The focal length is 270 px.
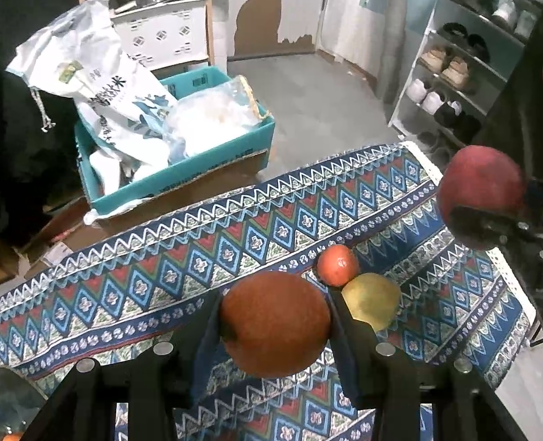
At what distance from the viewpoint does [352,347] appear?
3.05 inches

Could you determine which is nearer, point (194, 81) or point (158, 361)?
point (158, 361)

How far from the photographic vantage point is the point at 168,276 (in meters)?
0.283

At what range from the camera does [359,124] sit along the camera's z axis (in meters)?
1.132

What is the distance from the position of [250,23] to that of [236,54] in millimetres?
213

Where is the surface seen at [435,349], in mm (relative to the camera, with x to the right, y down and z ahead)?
(203, 158, 262)

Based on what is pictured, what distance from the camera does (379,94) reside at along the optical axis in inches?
50.90

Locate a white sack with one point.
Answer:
[106,92]

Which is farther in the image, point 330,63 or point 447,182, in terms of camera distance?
point 330,63

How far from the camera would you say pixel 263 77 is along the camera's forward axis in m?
1.288

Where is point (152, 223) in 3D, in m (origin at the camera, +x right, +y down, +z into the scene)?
(-0.141, 0.003, 0.300)

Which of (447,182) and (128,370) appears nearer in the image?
(128,370)

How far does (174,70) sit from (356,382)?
691 mm

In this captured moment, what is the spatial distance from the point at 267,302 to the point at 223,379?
7.75 inches

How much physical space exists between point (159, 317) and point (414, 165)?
43.6 cm

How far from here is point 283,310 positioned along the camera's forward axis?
92mm

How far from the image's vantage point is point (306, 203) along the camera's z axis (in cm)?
35.5

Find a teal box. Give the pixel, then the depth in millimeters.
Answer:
(185, 167), 415 millimeters

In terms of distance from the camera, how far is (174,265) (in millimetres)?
290
